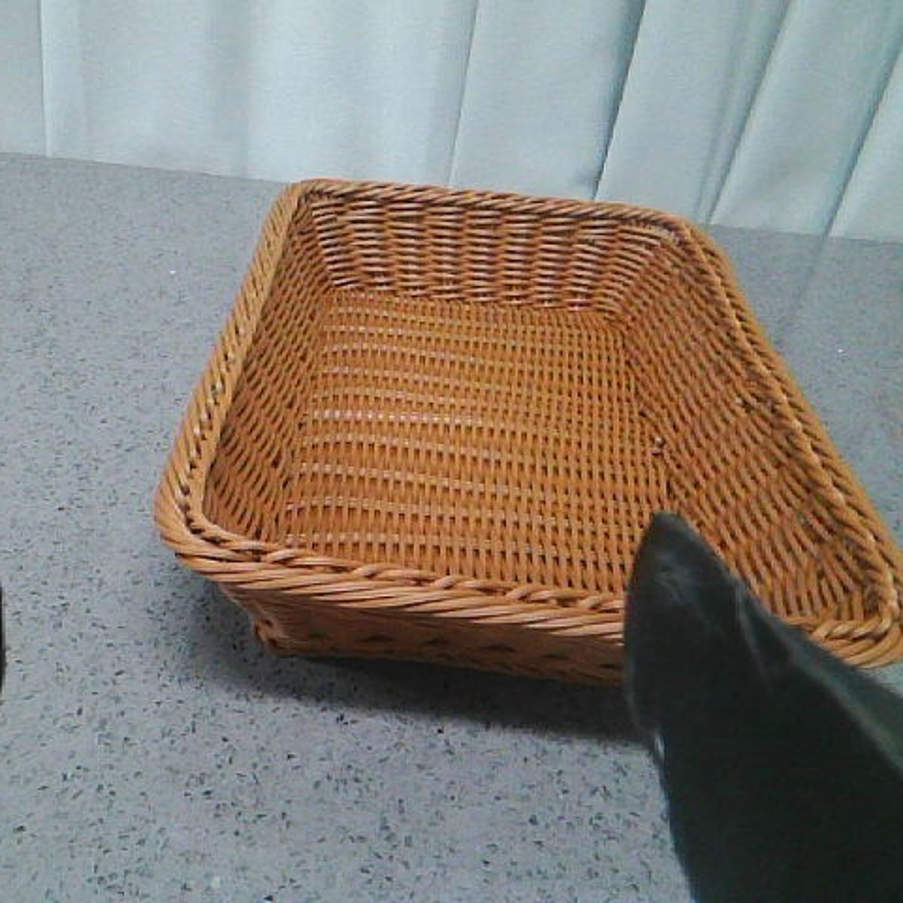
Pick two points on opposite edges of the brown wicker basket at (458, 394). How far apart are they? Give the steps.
True size ≈ 24.3 cm
Edges: (190, 403), (848, 467)
Size in the image = √((848 - 190)² + (467 - 403)²) = 661 px
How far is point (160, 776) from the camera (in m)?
0.286
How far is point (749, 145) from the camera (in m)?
0.693
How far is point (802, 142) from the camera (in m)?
0.694
